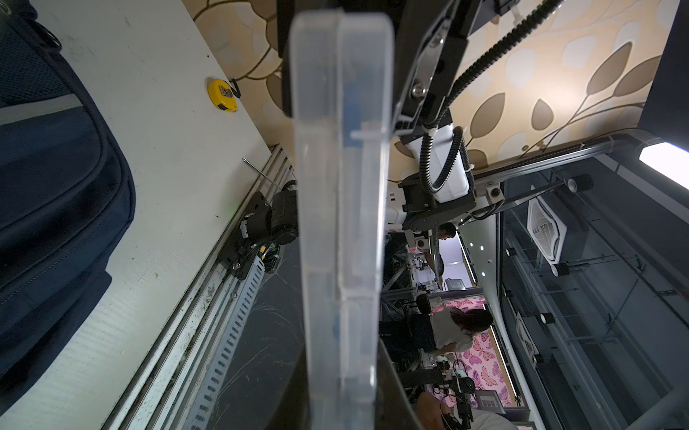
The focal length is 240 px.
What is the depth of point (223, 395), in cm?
37.9
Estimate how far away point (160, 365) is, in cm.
31.1
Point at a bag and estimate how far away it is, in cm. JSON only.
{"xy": [65, 175], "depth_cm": 17.6}
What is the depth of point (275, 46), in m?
0.583
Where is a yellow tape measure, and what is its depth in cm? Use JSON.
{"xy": [221, 91], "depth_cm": 50.4}
